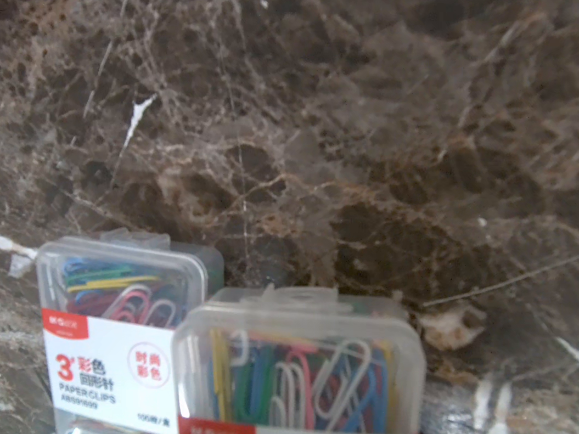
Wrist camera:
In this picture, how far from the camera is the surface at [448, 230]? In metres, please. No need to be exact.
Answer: Somewhere near 0.10 m.
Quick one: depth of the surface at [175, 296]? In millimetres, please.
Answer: The depth is 99 mm.
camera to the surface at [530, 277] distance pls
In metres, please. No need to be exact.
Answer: I'd estimate 0.09 m.
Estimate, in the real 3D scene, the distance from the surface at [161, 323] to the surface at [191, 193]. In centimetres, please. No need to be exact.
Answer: My estimate is 4 cm.
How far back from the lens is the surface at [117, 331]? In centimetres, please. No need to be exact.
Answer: Maybe 10 cm.
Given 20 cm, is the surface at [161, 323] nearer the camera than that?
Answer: yep
